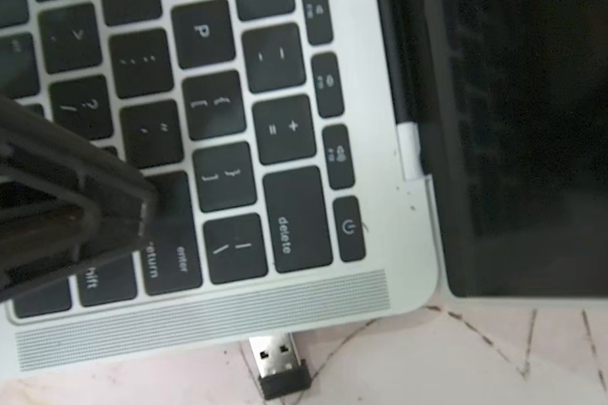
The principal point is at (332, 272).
**Question:** Please state where the receiver is relative to the camera as three numbers (x, y, z) in inches, using axes x right, y down, z forward.
**Answer:** (-0.6, 1.1, 5.0)

